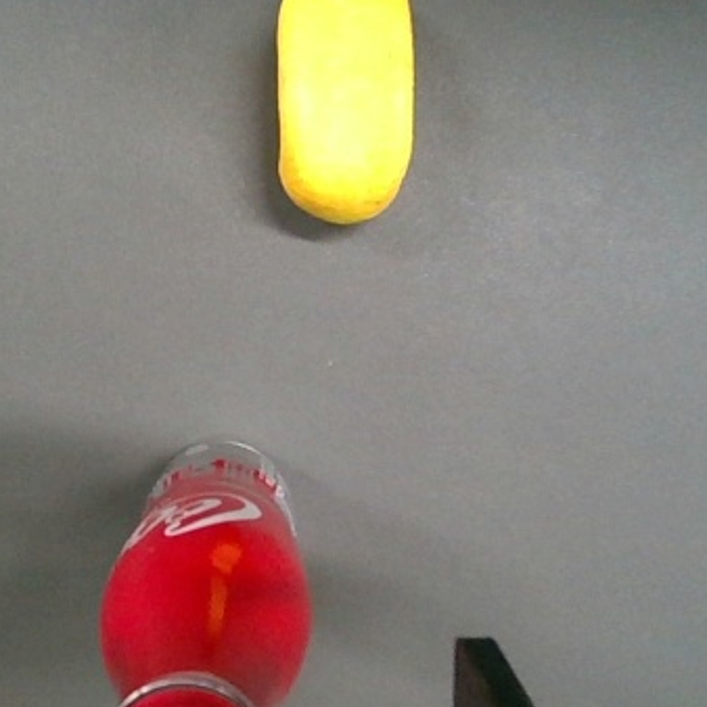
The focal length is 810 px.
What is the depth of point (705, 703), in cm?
31.3
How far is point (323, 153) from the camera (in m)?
0.24
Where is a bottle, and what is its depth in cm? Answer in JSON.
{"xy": [203, 611], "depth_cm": 16.5}
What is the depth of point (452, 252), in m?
0.29
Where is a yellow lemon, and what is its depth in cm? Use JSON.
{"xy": [344, 21], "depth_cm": 23.5}
